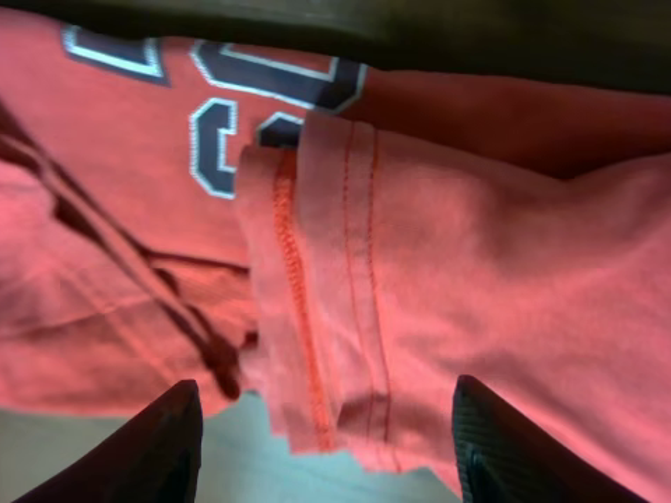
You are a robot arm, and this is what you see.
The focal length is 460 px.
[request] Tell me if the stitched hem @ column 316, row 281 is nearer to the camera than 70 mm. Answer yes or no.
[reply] no
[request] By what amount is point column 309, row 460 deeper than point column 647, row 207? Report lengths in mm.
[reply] 108 mm
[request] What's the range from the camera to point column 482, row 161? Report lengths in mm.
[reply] 120 mm
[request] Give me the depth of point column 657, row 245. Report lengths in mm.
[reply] 113 mm
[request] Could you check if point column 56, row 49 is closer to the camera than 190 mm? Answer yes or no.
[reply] yes
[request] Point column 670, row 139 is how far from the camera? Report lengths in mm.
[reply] 125 mm
